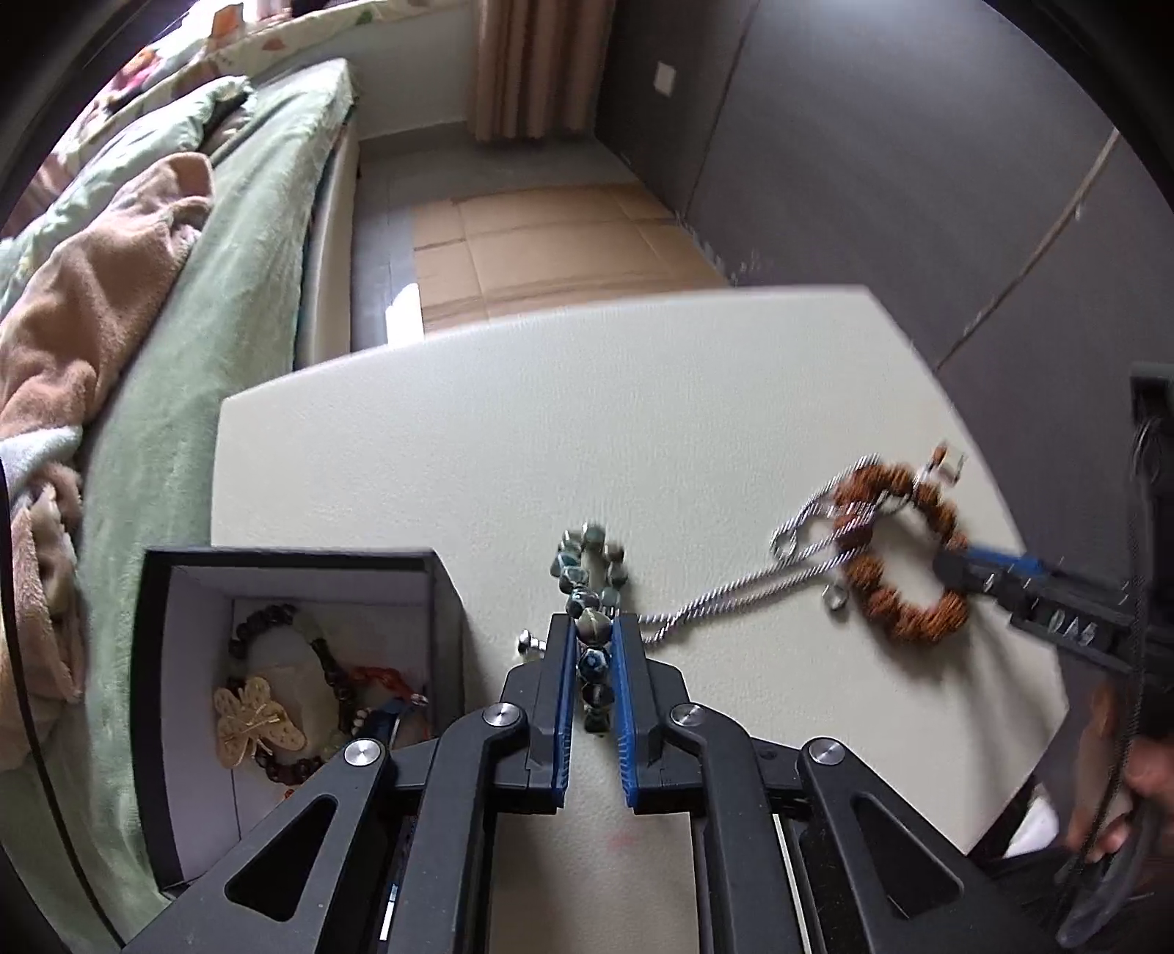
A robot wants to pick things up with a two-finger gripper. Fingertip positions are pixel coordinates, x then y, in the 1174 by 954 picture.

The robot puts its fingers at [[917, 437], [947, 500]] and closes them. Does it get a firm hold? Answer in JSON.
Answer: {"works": true}

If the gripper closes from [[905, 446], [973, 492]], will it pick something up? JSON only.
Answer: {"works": true}

